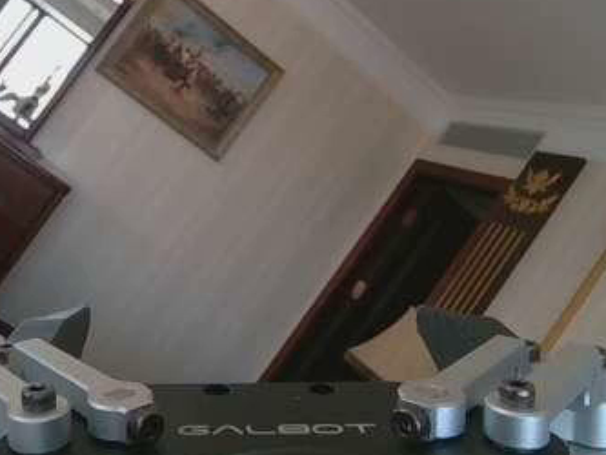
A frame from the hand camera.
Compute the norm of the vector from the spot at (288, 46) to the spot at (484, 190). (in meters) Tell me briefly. The Euclidean distance from the spot at (288, 46) to the spot at (484, 190) measures 1.248 meters.
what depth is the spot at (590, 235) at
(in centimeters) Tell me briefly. The spot at (590, 235) is at a depth of 292.8 centimeters.
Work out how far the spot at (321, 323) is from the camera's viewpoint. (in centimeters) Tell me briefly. Measured from the camera, the spot at (321, 323) is 406.8 centimeters away.
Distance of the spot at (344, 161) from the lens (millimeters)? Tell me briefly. The distance between the lens and the spot at (344, 161) is 4067 millimeters.
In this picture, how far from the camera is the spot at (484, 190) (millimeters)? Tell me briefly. From the lens, the spot at (484, 190) is about 3588 millimeters away.
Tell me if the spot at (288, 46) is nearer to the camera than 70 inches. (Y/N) N
